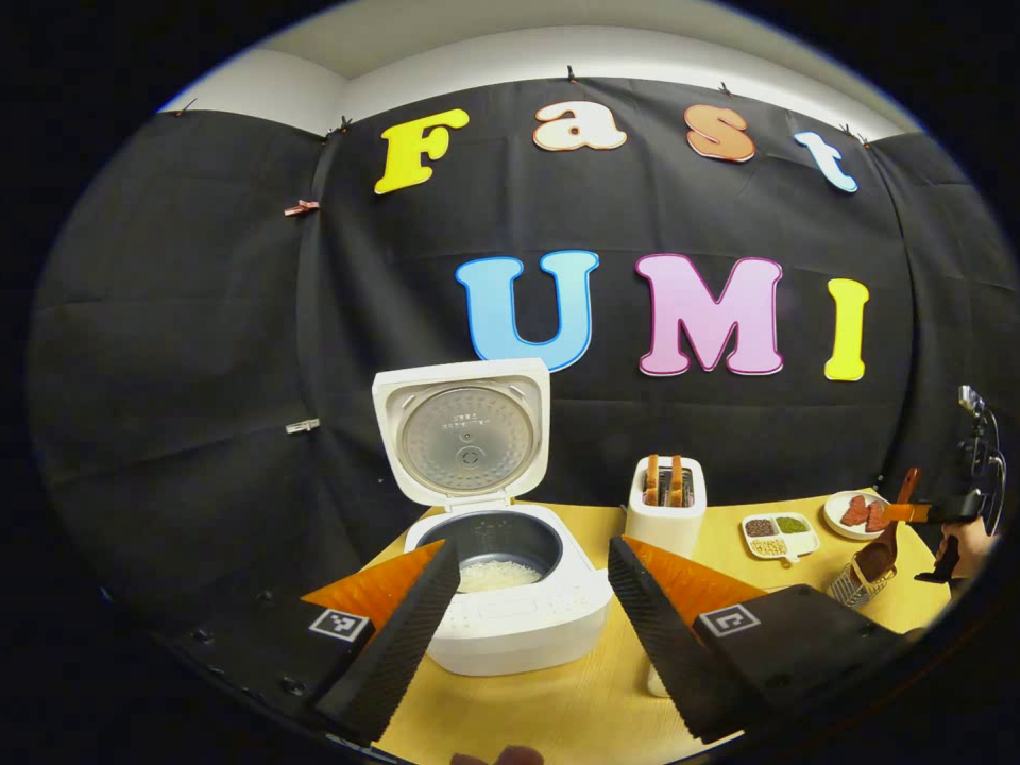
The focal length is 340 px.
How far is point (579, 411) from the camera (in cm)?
74.9
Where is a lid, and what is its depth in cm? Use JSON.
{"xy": [462, 412], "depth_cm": 44.6}
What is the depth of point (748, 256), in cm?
57.9
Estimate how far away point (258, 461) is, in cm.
68.0
